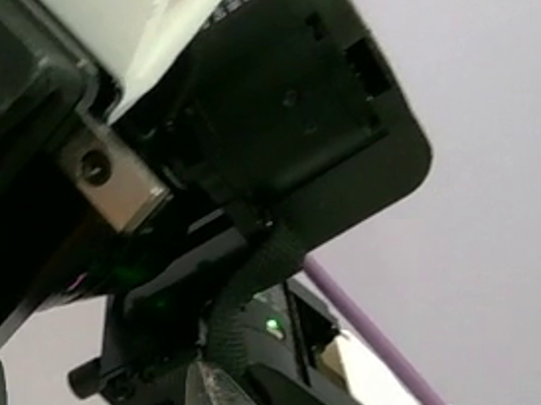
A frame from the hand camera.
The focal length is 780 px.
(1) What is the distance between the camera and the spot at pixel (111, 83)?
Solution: around 13.2 cm
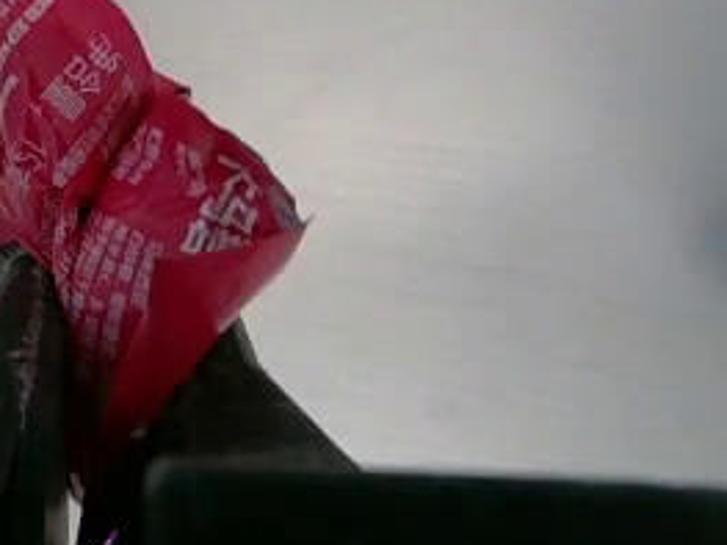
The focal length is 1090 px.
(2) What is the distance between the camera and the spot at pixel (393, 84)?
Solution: around 31.4 cm
